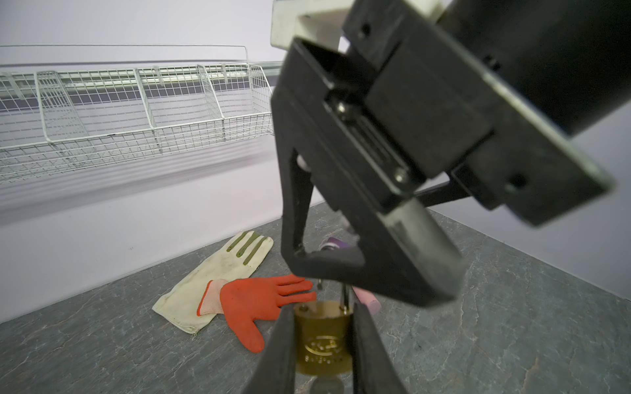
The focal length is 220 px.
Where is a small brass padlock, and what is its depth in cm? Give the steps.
Position in the image: (323, 317)
Endpoints: (323, 301), (324, 375)
Apparent size = sqrt((324 - 323)^2 + (375 - 301)^2) = 74 px
Actual size: about 2.6 cm
Distance from the camera = focal length * actual size / apparent size = 220 * 2.6 / 74 = 7.7 cm
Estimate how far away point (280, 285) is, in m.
0.43
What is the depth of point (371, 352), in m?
0.07
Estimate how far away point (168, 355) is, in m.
0.35
